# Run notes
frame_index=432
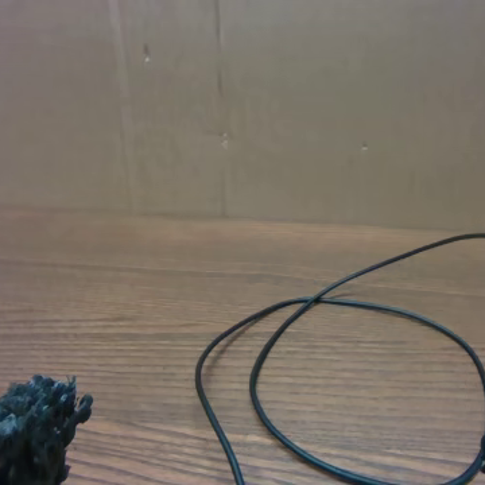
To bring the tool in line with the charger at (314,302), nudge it right.
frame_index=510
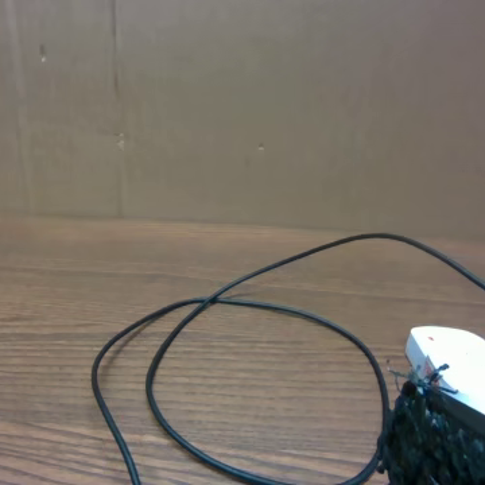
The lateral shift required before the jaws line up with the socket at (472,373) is 7.5in to the right.
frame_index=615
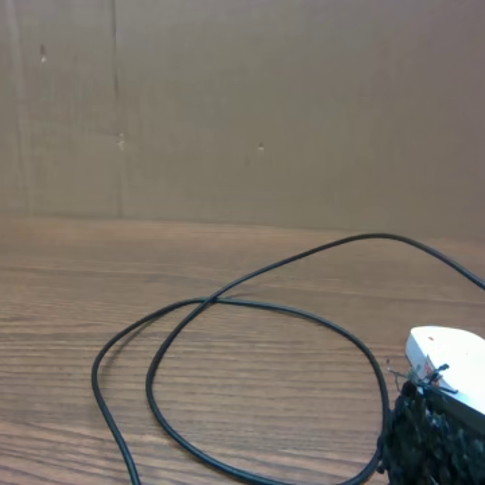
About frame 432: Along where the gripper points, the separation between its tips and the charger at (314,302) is 12.5in.
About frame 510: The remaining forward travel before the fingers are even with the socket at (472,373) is 6.1in.
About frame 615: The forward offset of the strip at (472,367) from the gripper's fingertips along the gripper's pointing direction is 6.3in.
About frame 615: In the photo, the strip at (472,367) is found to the right of the gripper.
